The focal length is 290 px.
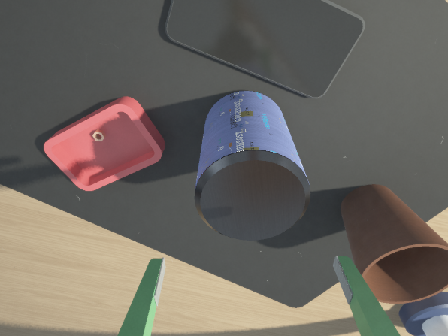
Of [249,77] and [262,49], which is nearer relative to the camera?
[262,49]

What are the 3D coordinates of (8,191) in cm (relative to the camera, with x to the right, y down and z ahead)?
(-24.2, 2.6, 32.5)

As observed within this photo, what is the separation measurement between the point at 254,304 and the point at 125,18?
0.407 meters

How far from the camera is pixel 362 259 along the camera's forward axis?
0.832ft

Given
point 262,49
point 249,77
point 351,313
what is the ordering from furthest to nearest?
point 351,313, point 249,77, point 262,49

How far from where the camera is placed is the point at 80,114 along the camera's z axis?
0.270 m

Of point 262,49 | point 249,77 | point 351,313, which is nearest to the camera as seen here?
point 262,49

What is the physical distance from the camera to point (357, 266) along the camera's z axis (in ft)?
0.860

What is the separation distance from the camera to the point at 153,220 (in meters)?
0.344

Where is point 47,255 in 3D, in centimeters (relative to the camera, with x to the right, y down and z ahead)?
(-23.6, 11.7, 38.6)

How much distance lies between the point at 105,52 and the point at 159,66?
45mm

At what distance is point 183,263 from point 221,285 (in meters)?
0.071

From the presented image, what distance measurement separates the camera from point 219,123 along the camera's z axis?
214 mm

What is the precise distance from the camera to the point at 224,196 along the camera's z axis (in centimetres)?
18.0

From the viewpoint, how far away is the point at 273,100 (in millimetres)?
260

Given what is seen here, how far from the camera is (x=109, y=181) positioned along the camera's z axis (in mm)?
290

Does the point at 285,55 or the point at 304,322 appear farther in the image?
the point at 304,322

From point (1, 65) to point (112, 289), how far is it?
321mm

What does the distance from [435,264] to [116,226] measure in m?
0.333

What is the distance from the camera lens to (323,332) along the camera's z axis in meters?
0.483

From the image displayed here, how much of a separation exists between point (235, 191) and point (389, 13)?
0.597 feet

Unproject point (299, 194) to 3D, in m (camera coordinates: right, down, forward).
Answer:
(0.046, 0.016, 0.179)
